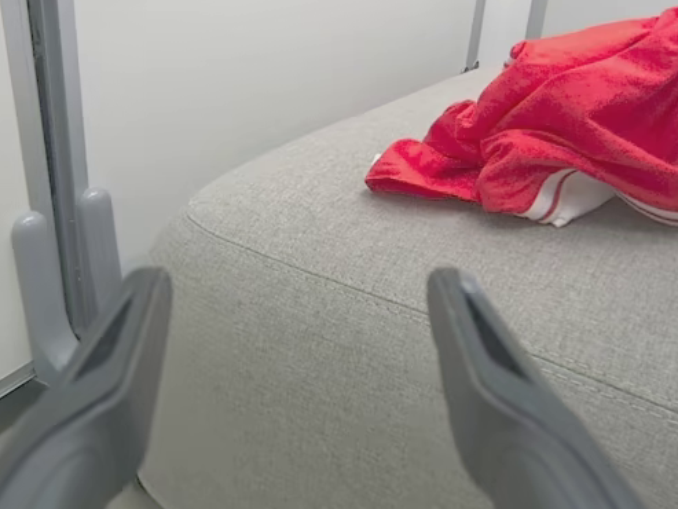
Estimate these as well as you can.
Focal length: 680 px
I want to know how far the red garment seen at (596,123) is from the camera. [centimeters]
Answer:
34.3 cm
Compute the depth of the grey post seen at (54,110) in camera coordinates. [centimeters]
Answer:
62.8 cm
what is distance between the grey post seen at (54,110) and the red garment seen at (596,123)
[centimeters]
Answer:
49.7 cm
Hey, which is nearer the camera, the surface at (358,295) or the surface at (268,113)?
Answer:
the surface at (358,295)
